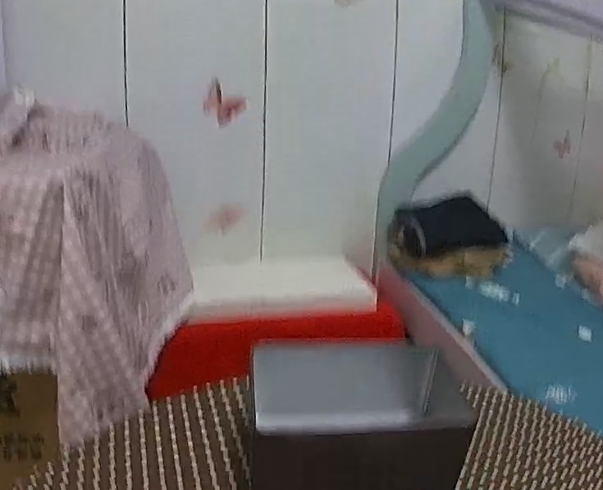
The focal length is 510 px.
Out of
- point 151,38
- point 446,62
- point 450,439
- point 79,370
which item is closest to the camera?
point 450,439

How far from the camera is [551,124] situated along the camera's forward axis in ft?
5.498

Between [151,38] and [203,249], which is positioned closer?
[151,38]

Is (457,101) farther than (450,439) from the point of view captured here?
Yes

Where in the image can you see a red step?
(280, 333)

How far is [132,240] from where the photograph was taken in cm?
103.7

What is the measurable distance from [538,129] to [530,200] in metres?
0.266

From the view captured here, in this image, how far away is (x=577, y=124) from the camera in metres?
1.696

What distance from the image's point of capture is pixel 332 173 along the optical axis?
5.179 feet

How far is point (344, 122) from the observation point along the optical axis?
5.038 ft

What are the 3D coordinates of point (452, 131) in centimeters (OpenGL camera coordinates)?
(49.3, 38.2, -158.8)

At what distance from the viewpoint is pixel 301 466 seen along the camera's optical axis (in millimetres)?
283

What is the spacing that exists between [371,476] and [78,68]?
1367 millimetres

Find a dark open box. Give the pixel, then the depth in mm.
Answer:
(354, 431), 278 mm

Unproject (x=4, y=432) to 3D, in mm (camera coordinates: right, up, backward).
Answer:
(-571, -342, -808)

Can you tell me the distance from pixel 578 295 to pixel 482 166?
0.534 meters

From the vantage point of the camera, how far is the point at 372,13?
1.439 m

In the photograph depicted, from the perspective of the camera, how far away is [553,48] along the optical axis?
158.3cm

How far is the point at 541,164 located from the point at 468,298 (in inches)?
29.72
